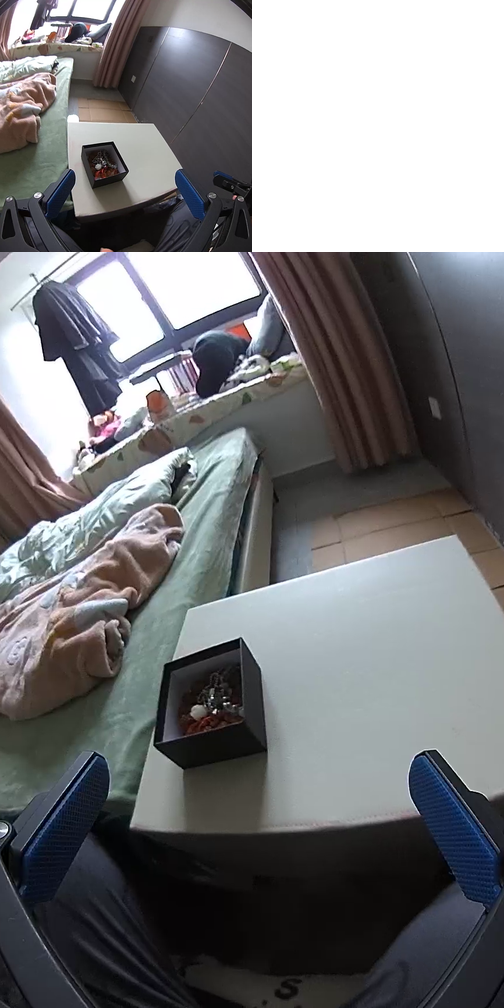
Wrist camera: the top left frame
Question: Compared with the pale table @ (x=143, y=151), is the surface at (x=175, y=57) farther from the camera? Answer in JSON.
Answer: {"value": true}

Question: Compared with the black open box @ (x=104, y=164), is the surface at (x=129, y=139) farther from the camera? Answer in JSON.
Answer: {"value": true}

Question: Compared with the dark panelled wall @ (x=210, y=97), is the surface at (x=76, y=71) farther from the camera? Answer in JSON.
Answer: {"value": true}

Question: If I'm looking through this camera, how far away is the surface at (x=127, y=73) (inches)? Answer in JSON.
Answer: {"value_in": 67.6}

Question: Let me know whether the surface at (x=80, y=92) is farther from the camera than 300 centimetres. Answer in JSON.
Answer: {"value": false}

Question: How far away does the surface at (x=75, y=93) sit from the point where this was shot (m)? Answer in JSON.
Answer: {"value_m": 1.500}

